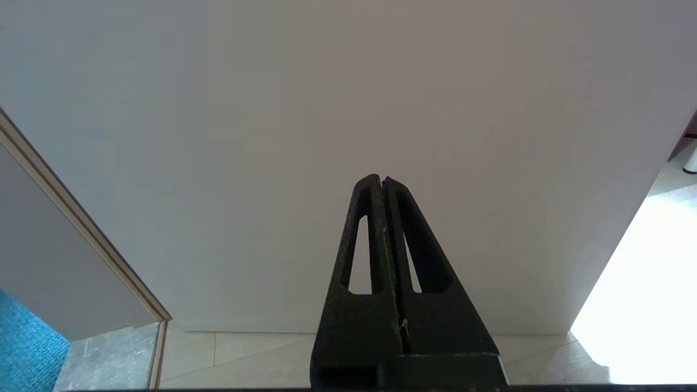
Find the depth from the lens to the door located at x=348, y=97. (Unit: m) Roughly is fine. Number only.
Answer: 0.46
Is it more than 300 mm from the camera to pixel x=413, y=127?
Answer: Yes
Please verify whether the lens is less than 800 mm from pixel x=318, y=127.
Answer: Yes
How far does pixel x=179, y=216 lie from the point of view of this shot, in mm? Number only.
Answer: 629
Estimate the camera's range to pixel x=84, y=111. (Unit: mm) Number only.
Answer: 497
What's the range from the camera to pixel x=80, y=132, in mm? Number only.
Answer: 521
